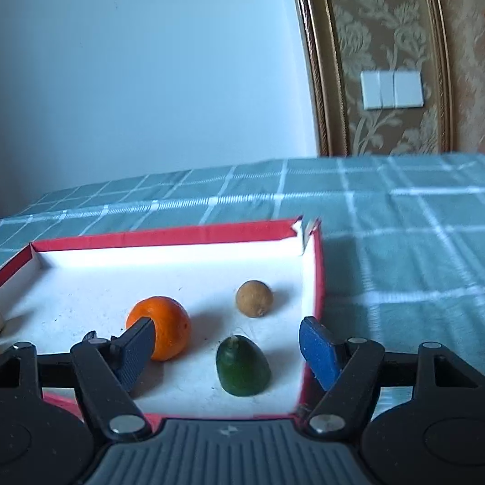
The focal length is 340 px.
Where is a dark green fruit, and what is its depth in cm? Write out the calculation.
Pixel: (242, 367)
Endpoints: (217, 373), (266, 358)
Size in pixels = √((266 − 217)² + (373 − 358)²) = 51 px
True size ≈ 2.8 cm
Distance = focal length × true size ÷ size in pixels = 340 × 2.8 ÷ 51 = 18.7 cm
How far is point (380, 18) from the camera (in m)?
0.63
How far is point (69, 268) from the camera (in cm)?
35.6
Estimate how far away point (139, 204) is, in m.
0.51
